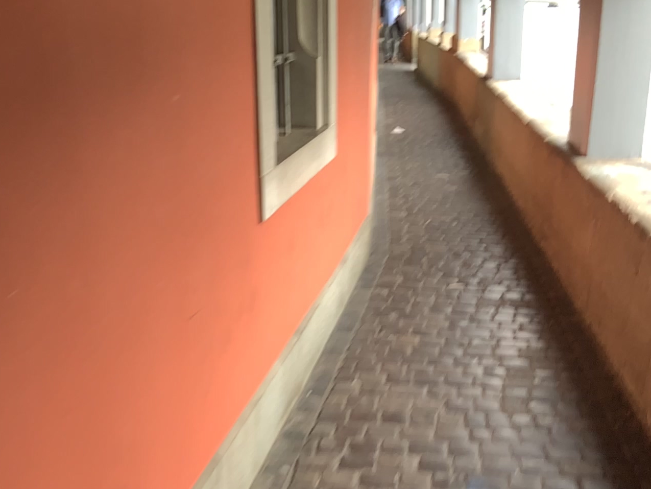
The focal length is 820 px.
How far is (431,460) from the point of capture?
2520 mm

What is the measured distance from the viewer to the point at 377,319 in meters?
3.68

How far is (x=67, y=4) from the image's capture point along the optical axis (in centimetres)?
128

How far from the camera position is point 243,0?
2130mm

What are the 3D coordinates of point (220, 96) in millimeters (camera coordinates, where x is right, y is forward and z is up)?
(-251, 2011, 354)

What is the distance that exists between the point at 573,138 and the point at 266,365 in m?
2.18

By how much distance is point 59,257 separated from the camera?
51.5 inches

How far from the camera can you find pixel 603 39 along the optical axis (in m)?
3.79

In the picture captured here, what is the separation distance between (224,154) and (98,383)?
0.78 metres

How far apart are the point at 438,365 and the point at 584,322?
2.32 feet

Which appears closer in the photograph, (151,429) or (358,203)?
(151,429)

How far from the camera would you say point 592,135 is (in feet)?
12.9

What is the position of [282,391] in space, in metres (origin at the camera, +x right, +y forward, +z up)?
(-0.15, 2.76, -0.50)

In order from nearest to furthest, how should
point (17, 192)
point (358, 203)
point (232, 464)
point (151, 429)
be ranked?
1. point (17, 192)
2. point (151, 429)
3. point (232, 464)
4. point (358, 203)

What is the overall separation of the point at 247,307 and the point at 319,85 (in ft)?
3.95

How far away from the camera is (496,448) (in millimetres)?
2580

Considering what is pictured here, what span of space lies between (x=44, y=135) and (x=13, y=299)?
247mm

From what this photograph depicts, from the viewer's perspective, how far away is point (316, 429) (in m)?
2.71

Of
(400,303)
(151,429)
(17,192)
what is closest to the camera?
(17,192)

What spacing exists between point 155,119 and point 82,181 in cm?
31

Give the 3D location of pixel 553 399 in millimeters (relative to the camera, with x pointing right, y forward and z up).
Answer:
(828, 2908, -561)
